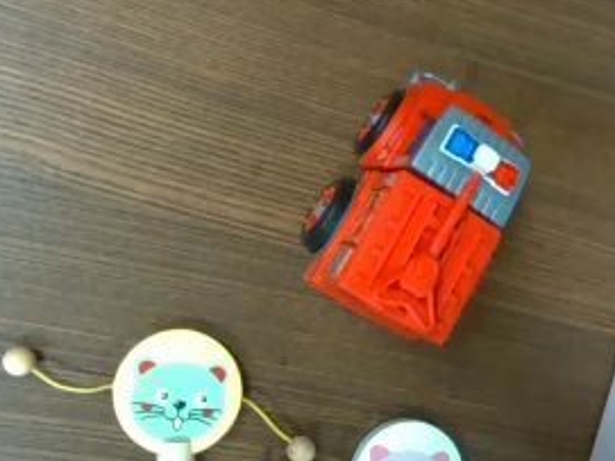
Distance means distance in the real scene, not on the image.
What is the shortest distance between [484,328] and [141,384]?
0.492 ft

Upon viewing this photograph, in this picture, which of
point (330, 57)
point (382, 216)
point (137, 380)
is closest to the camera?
point (382, 216)

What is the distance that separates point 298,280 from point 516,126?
122 mm

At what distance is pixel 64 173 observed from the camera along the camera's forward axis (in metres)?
0.30

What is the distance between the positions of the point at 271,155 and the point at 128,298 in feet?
0.27

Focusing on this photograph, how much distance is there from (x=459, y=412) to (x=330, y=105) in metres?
0.15

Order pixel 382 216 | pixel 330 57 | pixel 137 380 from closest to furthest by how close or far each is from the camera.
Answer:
pixel 382 216, pixel 137 380, pixel 330 57

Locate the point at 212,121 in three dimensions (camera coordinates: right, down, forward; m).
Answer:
(-0.038, -0.044, 0.306)

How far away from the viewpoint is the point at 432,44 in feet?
1.06

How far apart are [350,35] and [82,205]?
0.13m

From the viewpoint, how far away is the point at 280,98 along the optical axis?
31.2 cm

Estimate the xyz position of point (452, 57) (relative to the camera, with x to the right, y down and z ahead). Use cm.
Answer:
(6.5, -7.6, 32.6)

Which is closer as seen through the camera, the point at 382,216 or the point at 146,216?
the point at 382,216

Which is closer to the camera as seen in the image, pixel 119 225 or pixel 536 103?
pixel 119 225

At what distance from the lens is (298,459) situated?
0.30m

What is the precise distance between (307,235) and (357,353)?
0.06 m

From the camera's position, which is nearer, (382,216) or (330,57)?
(382,216)

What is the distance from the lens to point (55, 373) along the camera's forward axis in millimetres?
294

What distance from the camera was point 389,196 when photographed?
0.25 meters

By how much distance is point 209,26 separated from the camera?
307 mm

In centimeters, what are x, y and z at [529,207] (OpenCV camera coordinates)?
(10.2, -1.0, 33.2)

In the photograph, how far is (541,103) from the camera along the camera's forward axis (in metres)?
0.33

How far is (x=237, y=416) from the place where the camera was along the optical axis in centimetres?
30.7
